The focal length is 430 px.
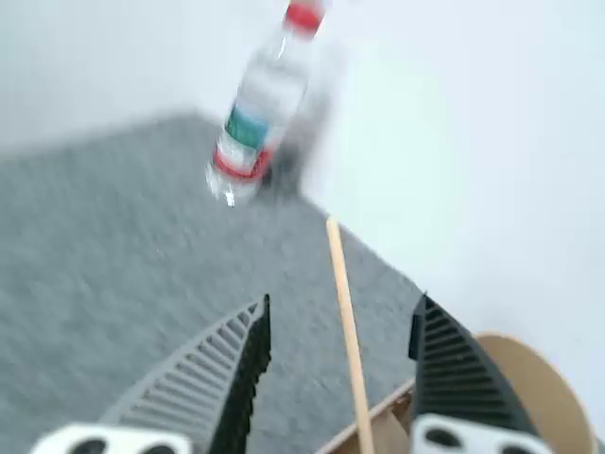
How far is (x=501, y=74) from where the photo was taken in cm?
36.9

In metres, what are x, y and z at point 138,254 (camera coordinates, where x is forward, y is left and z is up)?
(0.371, 0.133, -0.027)

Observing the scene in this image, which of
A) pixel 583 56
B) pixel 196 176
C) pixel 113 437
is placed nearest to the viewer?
pixel 113 437

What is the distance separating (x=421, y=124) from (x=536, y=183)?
0.118 m

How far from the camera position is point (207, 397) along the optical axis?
86 mm

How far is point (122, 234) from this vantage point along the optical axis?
0.378 m

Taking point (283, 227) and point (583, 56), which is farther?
point (283, 227)

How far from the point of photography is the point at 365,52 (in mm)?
428

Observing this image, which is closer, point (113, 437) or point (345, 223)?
point (113, 437)

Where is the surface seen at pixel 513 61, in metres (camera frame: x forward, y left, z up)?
(0.359, -0.184, 0.135)

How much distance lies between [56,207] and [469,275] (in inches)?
15.91

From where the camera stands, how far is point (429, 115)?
419 mm

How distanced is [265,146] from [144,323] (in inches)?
8.37

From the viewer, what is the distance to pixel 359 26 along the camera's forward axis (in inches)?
16.47

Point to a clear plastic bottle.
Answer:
(260, 105)

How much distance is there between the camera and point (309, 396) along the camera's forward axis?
34.4 centimetres

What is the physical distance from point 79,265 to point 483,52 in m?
0.378

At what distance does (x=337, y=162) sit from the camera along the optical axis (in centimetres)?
49.9
